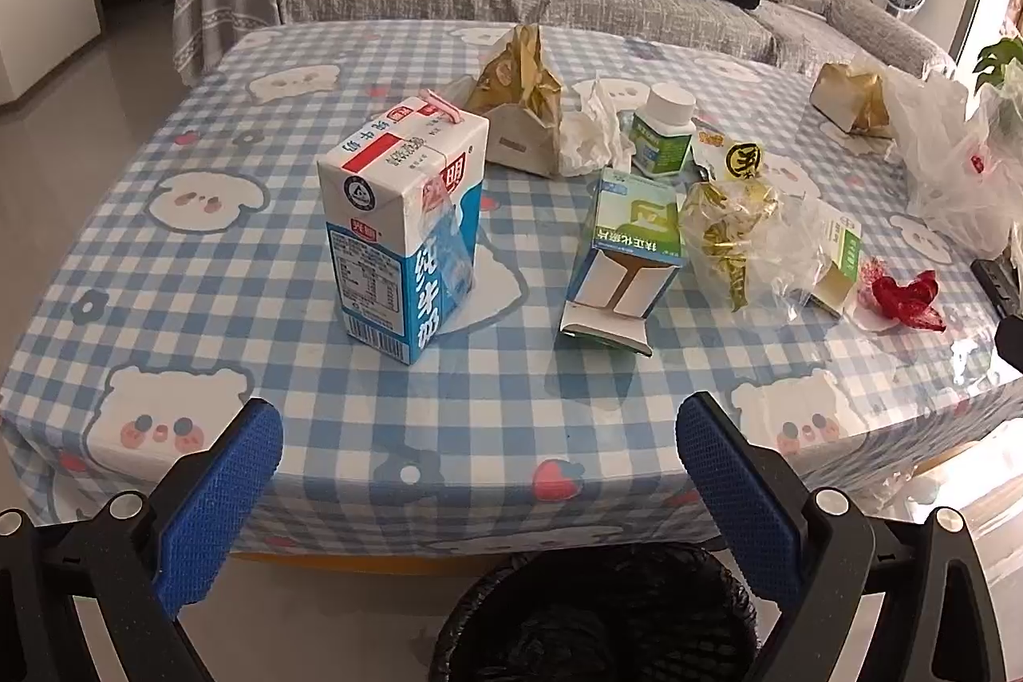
End to end, the box at (394,266) spans about 4.7 in.
Of the black bin and the bottle at (665,126), the camera is closer to the bottle.
From the bottle at (665,126) to the black bin at (585,666) it is 22.8 in.
